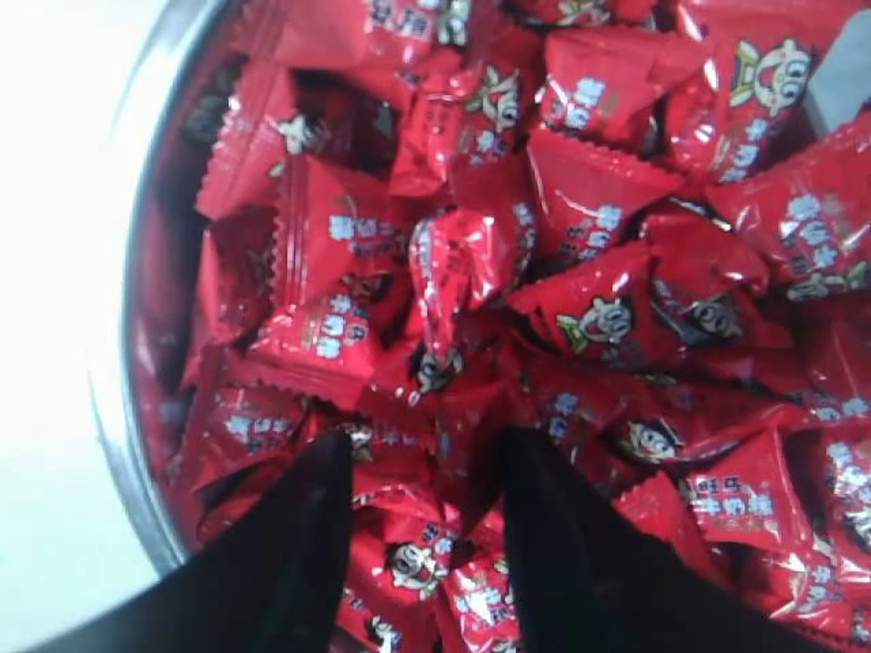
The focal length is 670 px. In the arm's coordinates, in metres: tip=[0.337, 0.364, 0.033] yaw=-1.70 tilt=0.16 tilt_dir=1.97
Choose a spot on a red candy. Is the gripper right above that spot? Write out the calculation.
Red candy: at (585, 216)
Spot straight below the gripper: (431, 467)
Error right in the image ≈ 0.025 m
Error up in the image ≈ 0.041 m
Image right, in the arm's axes = (cos(yaw), sin(yaw)) = (cos(-1.70), sin(-1.70)) = (-0.129, -0.992)
Image up, in the arm's axes = (-sin(yaw), cos(yaw)) = (0.992, -0.129)
Move = error right × image right + error up × image up = 0.025 × (-0.129, -0.992) + 0.041 × (0.992, -0.129) = (0.037, -0.030) m
New position = tip + move = (0.337, 0.364) + (0.037, -0.030) = (0.374, 0.334) m
Distance to move = √(0.037² + (-0.030)²) = 0.048 m
Lined up (within 0.02 m)? 0.048 ≥ 0.02, so no
